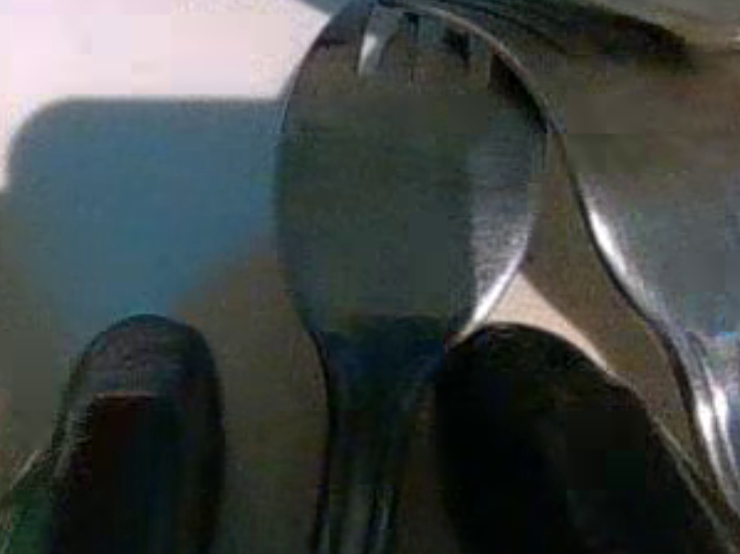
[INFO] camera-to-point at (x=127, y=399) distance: 3 inches.
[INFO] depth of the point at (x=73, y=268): 4 inches.
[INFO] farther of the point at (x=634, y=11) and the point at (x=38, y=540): The point at (x=634, y=11).
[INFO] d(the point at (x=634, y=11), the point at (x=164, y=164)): 2 inches.
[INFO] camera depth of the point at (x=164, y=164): 4 inches.
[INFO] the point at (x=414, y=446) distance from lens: 4 inches.
